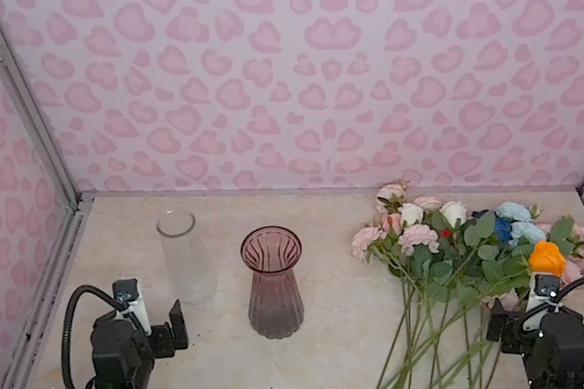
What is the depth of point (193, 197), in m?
1.24
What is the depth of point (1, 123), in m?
1.01
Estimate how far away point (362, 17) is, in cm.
96.4
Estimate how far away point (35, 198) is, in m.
1.14
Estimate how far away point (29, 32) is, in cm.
97.1
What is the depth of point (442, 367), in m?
0.94
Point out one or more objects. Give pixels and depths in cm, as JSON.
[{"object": "tall clear ribbed glass vase", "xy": [175, 223], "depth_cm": 92.1}]
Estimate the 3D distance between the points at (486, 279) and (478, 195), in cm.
29.5
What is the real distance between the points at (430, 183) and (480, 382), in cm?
49.8
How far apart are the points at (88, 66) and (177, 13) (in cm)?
21.0
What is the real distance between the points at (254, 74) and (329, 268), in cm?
41.0
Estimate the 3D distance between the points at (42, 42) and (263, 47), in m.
0.40
